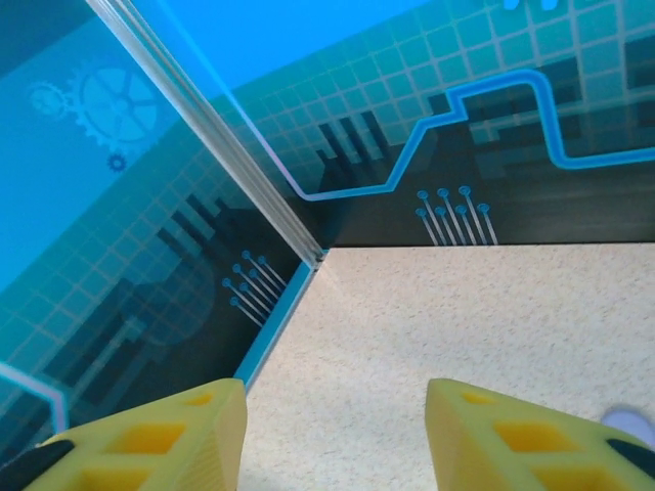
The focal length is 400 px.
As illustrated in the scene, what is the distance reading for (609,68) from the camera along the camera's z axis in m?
0.418

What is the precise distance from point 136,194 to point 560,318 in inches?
26.71

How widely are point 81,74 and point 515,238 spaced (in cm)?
73.3

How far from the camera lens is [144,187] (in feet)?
2.236

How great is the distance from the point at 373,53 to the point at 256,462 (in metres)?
0.631

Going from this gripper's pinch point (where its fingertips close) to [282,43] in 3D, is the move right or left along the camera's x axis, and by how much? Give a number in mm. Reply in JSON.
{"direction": "left", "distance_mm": 67}

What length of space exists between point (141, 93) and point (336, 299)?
508 millimetres

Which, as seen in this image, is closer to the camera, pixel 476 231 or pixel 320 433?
pixel 320 433

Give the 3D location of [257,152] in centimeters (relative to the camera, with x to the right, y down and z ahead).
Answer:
(-14.1, -19.1, 79.0)

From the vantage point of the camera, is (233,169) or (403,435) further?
(233,169)

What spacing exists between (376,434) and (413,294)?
0.805 feet

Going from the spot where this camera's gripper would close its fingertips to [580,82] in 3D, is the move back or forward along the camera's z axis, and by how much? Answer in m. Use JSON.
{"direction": "forward", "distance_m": 0.347}

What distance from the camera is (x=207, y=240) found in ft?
2.531

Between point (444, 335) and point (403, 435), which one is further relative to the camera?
point (444, 335)

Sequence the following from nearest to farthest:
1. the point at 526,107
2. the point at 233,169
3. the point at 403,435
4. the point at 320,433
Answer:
the point at 526,107, the point at 403,435, the point at 320,433, the point at 233,169

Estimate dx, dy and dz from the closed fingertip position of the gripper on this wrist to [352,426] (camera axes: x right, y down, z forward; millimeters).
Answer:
(34, 227, 500)

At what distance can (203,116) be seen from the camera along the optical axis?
73.8 centimetres

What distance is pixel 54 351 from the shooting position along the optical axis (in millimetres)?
582

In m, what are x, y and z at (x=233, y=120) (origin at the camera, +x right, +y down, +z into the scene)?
(-0.178, -0.242, 0.746)

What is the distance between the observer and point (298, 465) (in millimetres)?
593

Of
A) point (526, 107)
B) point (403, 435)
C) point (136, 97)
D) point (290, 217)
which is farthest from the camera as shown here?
point (290, 217)

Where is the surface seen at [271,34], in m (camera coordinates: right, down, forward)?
(-0.082, -0.308, 0.569)

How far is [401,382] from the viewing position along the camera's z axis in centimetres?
60.1

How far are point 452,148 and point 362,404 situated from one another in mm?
405

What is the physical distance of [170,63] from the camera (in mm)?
685

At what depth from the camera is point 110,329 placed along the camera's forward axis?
63.9 centimetres

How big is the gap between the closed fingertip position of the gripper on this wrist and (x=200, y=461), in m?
0.036
